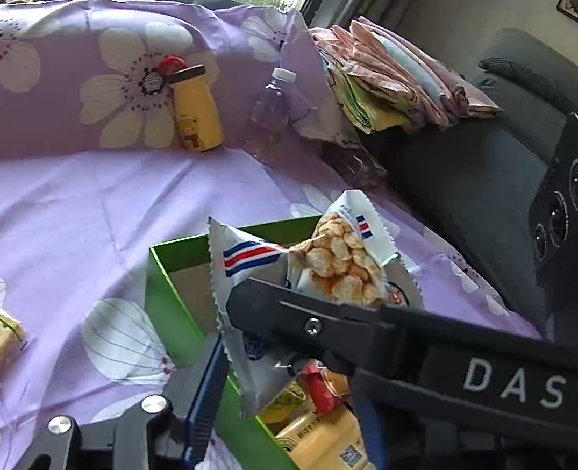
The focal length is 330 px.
Input: In this picture, how far from the camera is the surface at (244, 163)? (in centimetres)
Output: 50.9cm.
Input: Given the surface at (13, 288) and the surface at (527, 33), return the one closer to the camera.
Output: The surface at (13, 288).
Input: what is distance between the surface at (13, 288) and the surface at (382, 448)
(in centimetres)
Output: 30.0cm.
Input: Camera-to-surface at (382, 448) range? (in centimetres)
Output: 6.2cm.
Input: Give me the range from the camera to the surface at (148, 349). (in centimetres)
Output: 23.3cm.
Input: How far does the surface at (208, 168) lie from the point of view of this shot? (in centimetres)
Output: 46.7cm.
Input: Guess how far the surface at (440, 48) is from the lens. (in centimetres)
Output: 108.7cm.
